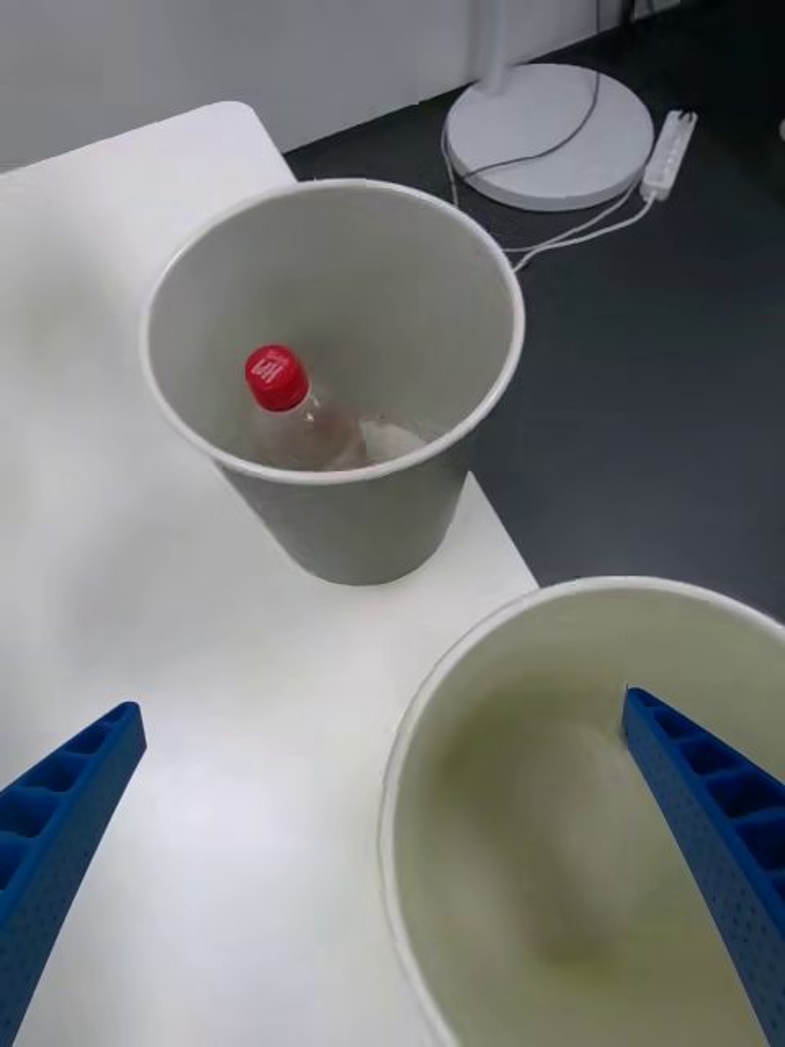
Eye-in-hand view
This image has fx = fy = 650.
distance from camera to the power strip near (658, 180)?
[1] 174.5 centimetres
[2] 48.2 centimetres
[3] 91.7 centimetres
[1] 174.5 centimetres
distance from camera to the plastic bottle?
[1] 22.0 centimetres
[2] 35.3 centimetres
[2] 35.3 centimetres
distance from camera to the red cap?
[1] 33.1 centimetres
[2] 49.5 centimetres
[1] 33.1 centimetres
